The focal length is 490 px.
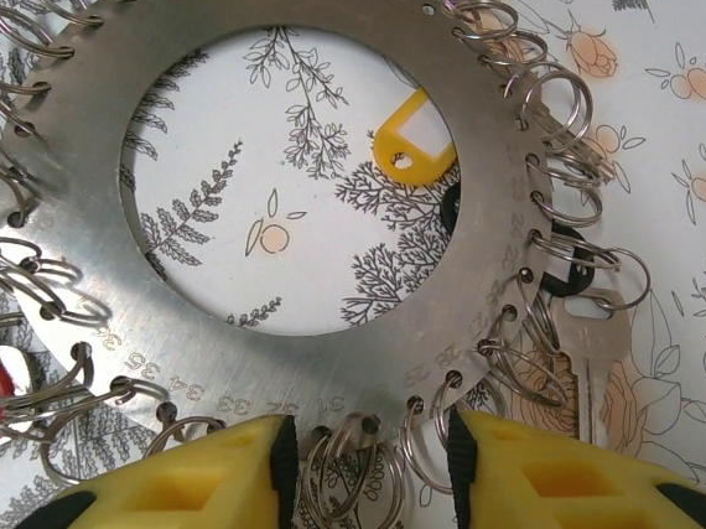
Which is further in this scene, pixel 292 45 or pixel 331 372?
pixel 292 45

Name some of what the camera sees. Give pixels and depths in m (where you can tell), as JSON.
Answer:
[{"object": "keyring", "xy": [316, 369]}, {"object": "yellow tag", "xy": [414, 145], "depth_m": 0.134}]

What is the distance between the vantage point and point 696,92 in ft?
0.54

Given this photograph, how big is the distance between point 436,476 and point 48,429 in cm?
8.6

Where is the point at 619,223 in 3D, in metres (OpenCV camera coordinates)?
(0.082, -0.013, 0.145)

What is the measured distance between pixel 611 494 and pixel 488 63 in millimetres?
124

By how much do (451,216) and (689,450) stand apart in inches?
3.63

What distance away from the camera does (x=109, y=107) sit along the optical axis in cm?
12.1

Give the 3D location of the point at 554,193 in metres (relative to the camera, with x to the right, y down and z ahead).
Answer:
(0.061, -0.021, 0.143)

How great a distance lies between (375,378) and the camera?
0.12m

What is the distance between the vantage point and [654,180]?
151 mm

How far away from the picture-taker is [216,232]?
0.398ft

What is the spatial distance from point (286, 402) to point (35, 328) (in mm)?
57

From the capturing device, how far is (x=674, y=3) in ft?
0.57

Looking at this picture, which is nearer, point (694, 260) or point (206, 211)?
point (206, 211)

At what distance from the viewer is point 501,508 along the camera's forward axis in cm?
6.2

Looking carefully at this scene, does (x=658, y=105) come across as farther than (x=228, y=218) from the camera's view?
Yes

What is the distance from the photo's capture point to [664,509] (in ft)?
0.18
